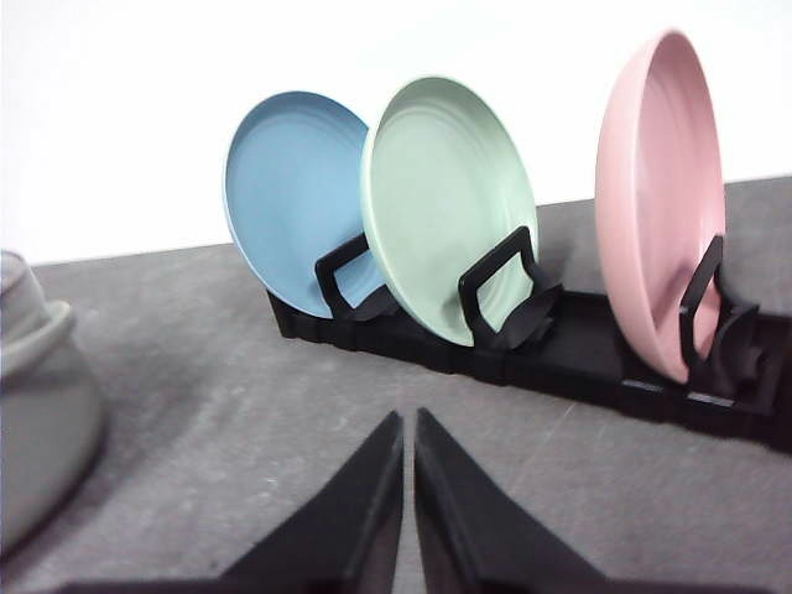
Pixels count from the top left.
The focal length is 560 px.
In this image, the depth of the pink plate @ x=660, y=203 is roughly 360 millimeters.
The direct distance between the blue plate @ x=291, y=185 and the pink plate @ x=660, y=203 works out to 299 millimeters.
